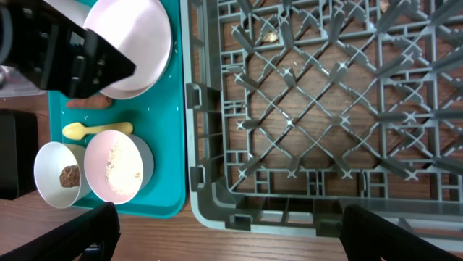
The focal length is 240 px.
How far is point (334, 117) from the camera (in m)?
0.282
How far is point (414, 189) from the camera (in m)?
0.278
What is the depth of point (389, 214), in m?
0.237
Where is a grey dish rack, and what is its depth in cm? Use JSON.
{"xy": [261, 209], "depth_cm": 29.2}
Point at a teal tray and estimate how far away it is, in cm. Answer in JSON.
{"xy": [153, 111], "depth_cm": 39.7}
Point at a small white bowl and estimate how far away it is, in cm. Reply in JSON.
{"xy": [58, 155], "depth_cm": 44.1}
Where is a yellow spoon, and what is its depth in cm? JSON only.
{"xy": [76, 130], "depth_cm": 43.6}
